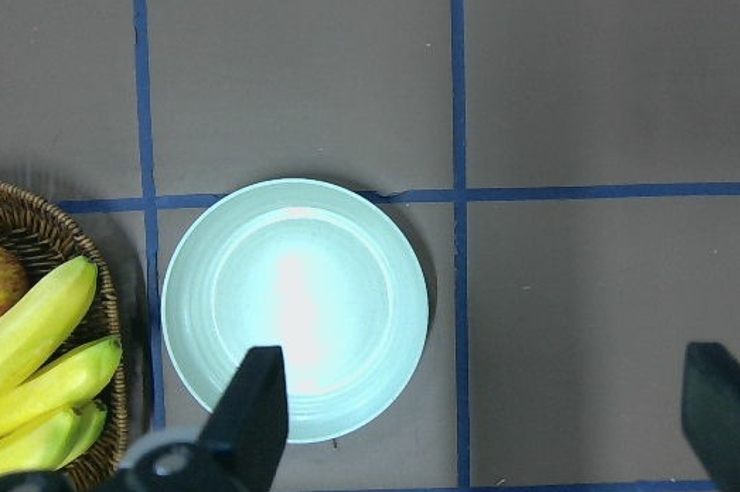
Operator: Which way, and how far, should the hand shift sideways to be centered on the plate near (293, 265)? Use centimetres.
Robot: Left by 12.9 cm.
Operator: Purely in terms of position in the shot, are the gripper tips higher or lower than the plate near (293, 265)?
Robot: Lower.
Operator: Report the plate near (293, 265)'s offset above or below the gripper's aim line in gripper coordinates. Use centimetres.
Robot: Down by 8.3 cm.
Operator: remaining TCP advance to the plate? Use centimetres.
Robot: Approximately 33.6 cm.
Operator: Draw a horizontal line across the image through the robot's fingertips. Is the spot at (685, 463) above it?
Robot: No.
